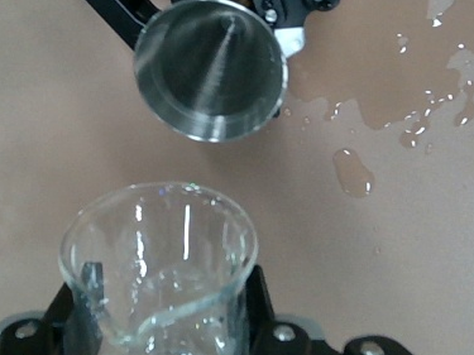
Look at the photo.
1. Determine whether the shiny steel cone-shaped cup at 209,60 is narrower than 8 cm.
Yes.
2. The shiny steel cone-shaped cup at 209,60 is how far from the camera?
That's 16.0 cm.
